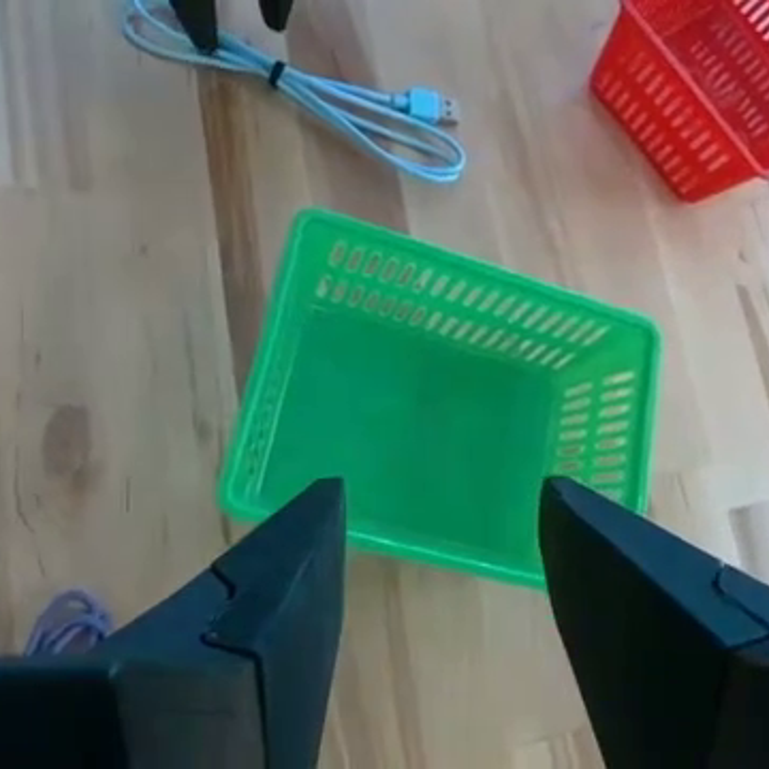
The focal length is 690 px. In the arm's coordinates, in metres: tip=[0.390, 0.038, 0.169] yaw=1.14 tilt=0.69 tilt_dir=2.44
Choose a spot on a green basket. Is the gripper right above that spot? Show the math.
Green basket: pixel (436, 406)
Going straight down, the gripper lands at: (316, 563)
Gap right in the picture ≈ 0.050 m
Gap up in the picture ≈ 0.067 m
Picture right, in the arm's axes = (cos(yaw), sin(yaw)) = (cos(1.14), sin(1.14)) = (0.418, 0.909)
Picture up, in the arm's axes = (-sin(yaw), cos(yaw)) = (-0.909, 0.418)
Move = gap right · picture right + gap up · picture up = 0.050 · (0.418, 0.909) + 0.067 · (-0.909, 0.418) = (-0.040, 0.073) m
Goal = tip + move = (0.390, 0.038) + (-0.040, 0.073) = (0.350, 0.111) m
Length of the move = √((-0.040)² + 0.073²) = 0.083 m
Lined up (within 0.02 m)? 0.083 ≥ 0.02, so no
